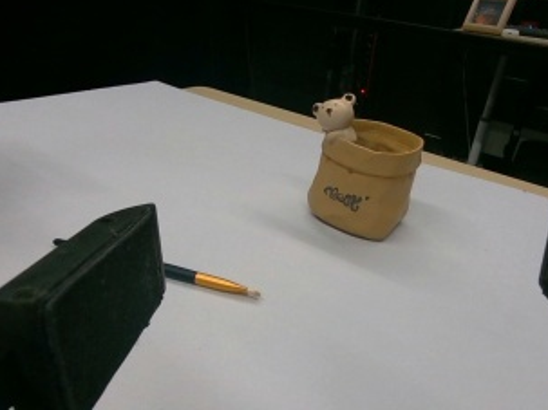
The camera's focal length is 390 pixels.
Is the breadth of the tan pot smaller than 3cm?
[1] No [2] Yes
[1]
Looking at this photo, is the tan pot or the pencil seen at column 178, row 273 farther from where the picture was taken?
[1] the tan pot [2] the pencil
[1]
